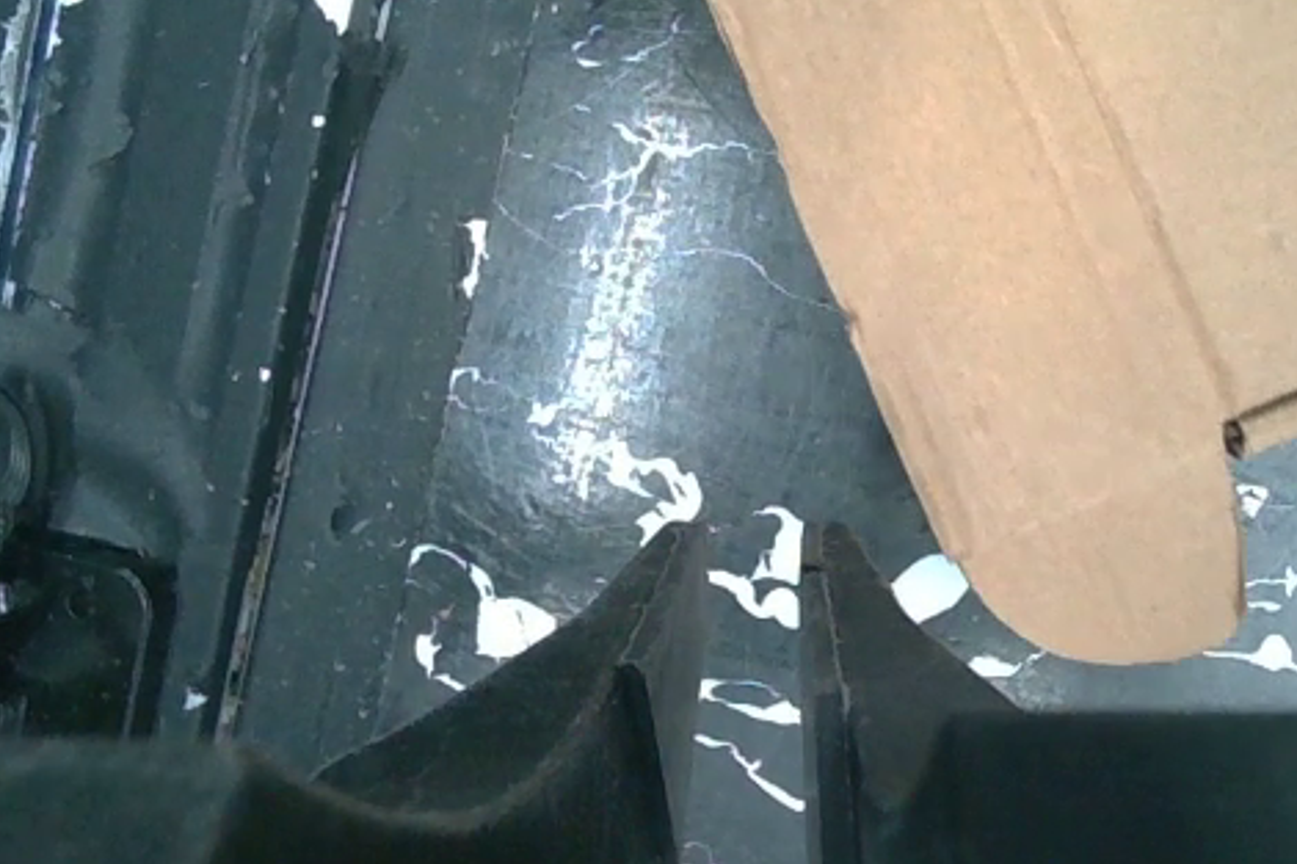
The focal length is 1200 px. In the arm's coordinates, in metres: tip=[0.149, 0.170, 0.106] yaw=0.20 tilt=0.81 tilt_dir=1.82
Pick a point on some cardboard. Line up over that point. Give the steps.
Cardboard: pixel (1223, 20)
Going straight down, the gripper lands at: (786, 463)
Error right in the image ≈ 0.069 m
Error up in the image ≈ 0.075 m
Image right, in the arm's axes = (cos(yaw), sin(yaw)) = (cos(0.20), sin(0.20)) = (0.980, 0.199)
Image up, in the arm's axes = (-sin(yaw), cos(yaw)) = (-0.199, 0.980)
Move = error right * image right + error up * image up = 0.069 * (0.980, 0.199) + 0.075 * (-0.199, 0.980) = (0.053, 0.087) m
New position = tip + move = (0.149, 0.170) + (0.053, 0.087) = (0.202, 0.257) m
Distance to move = sqrt(0.053^2 + 0.087^2) = 0.102 m
Already lined up (within 0.02 m)? 0.102 >= 0.02, so no
